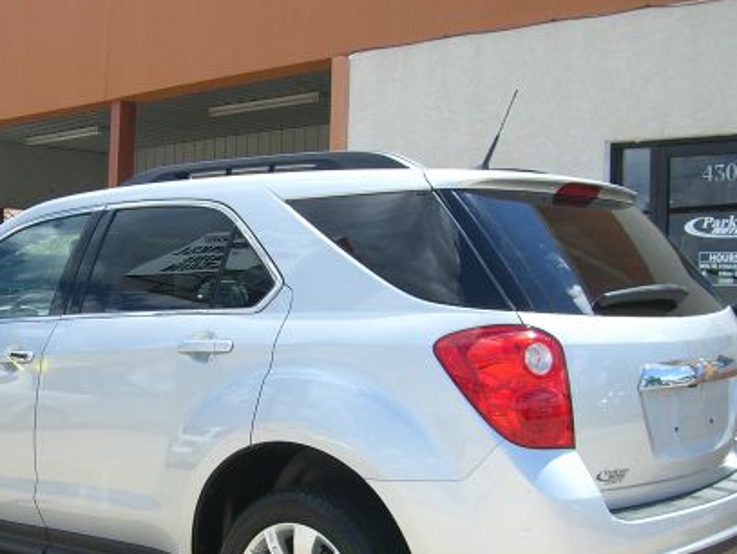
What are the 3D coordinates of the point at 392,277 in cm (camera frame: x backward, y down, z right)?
(-384, 0, 8)

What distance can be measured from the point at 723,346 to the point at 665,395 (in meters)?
0.50

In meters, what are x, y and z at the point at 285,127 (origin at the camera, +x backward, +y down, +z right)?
(-18.19, -2.35, -1.32)

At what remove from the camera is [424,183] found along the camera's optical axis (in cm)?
396

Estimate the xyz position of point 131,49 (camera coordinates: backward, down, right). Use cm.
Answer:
(-1119, -222, -231)

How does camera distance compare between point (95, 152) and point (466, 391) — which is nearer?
point (466, 391)

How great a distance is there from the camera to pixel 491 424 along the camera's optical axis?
11.3ft

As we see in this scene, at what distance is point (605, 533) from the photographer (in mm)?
3450

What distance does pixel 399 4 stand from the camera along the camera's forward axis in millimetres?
9007

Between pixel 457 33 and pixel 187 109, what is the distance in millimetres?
7767

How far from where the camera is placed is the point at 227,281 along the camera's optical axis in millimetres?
4259

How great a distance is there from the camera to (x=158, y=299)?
443 centimetres

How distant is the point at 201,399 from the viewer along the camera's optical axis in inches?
160

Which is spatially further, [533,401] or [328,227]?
[328,227]

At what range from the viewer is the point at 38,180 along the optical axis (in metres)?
21.8

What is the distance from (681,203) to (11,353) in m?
4.82

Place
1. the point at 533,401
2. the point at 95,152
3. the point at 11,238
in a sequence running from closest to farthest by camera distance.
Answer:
the point at 533,401 → the point at 11,238 → the point at 95,152

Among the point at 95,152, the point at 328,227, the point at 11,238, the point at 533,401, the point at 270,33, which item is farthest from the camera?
the point at 95,152

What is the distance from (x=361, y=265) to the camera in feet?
12.9

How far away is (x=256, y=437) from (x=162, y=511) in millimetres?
557

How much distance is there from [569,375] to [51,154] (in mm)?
19306

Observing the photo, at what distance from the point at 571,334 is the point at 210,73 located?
7383 millimetres

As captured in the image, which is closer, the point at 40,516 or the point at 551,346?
the point at 551,346
